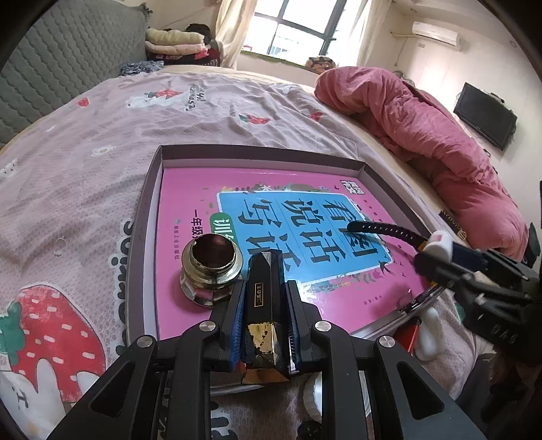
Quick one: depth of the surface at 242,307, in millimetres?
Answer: 99 mm
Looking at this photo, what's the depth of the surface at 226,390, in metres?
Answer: 0.072 m
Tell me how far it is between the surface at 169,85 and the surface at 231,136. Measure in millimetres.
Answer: 423 mm
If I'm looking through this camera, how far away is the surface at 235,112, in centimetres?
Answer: 40.1 cm
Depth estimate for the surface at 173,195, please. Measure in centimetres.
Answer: 18.6 cm
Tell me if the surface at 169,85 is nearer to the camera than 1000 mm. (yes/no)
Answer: yes
